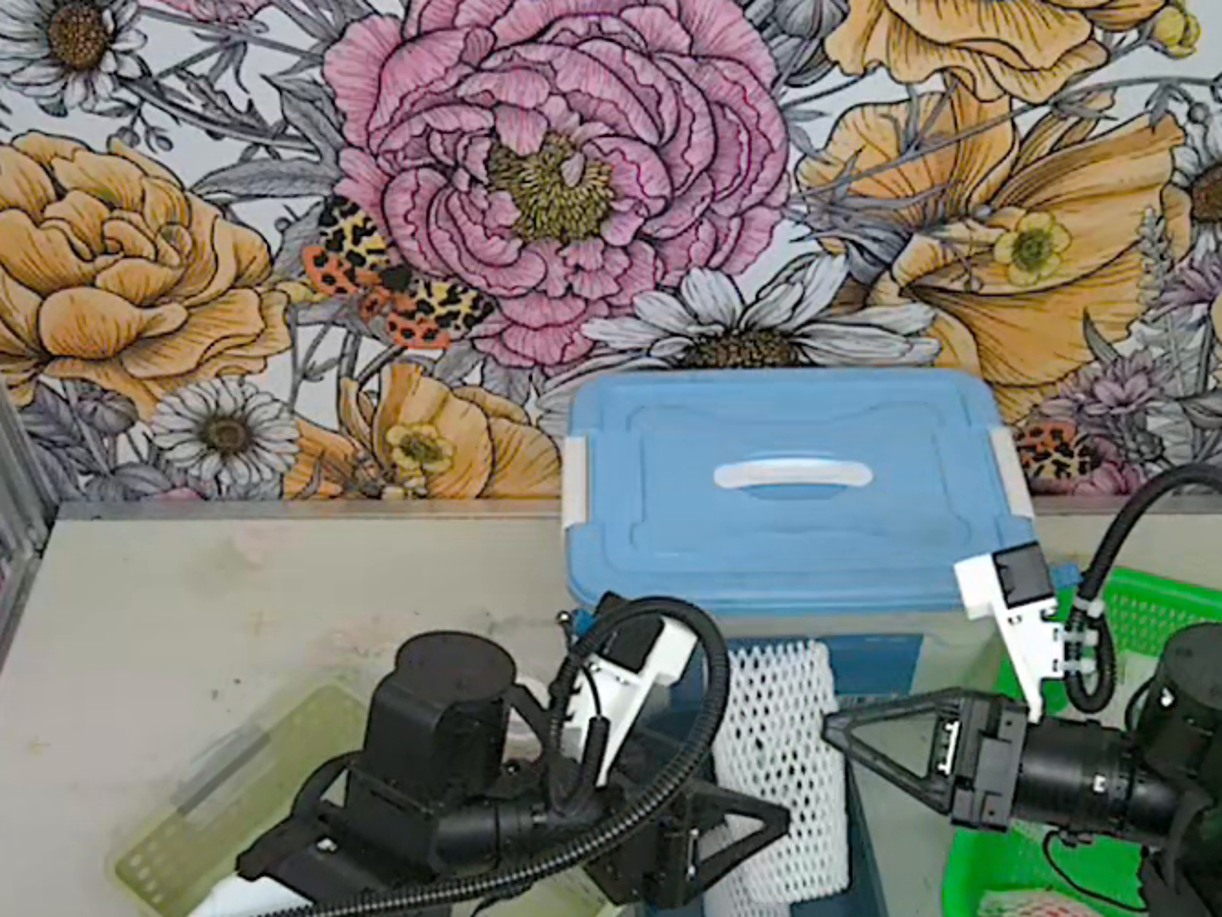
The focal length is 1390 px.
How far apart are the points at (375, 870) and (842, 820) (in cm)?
26.7
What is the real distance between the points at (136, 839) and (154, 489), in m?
0.44
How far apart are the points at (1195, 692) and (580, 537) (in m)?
0.46
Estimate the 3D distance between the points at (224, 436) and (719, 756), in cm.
67.4
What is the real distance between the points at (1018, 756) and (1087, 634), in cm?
8.9
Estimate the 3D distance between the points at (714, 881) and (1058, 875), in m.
0.18
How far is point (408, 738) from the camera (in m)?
0.63
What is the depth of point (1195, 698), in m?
0.63
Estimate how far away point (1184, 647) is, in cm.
65.4
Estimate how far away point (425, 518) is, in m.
1.27
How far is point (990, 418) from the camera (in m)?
1.06
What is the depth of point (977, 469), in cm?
102.4
